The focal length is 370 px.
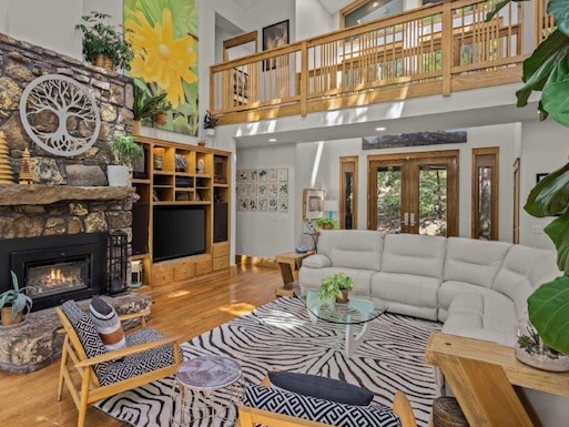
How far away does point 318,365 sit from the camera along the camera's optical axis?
10.2 feet

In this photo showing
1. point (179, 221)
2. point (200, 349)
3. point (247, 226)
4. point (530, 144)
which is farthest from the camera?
point (247, 226)

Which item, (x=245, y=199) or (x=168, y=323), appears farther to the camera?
(x=245, y=199)

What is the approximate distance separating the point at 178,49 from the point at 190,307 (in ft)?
14.0

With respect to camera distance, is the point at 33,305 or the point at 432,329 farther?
the point at 432,329

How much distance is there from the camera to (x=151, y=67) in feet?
18.4

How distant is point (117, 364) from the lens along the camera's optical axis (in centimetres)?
233

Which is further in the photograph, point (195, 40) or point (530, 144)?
point (195, 40)

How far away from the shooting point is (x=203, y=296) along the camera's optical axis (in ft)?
16.7

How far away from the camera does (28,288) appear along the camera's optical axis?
3347mm

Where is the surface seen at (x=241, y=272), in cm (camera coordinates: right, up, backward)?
(-82, -109, -686)

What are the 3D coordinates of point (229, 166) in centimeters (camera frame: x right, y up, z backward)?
(-104, 87, -678)

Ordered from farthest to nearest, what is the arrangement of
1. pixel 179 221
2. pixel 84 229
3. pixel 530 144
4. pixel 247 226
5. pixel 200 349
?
pixel 247 226 → pixel 179 221 → pixel 530 144 → pixel 84 229 → pixel 200 349

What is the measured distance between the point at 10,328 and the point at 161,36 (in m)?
4.77

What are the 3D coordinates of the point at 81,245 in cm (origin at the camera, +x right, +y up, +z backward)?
(-221, -35, -387)

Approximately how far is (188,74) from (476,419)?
6178mm

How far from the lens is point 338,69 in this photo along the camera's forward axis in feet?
21.5

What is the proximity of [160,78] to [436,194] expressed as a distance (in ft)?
17.7

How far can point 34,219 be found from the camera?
11.3ft

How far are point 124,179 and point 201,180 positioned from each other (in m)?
2.29

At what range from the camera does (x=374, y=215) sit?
7705mm

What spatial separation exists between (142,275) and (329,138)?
382 cm

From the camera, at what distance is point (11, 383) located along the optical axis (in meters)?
2.64
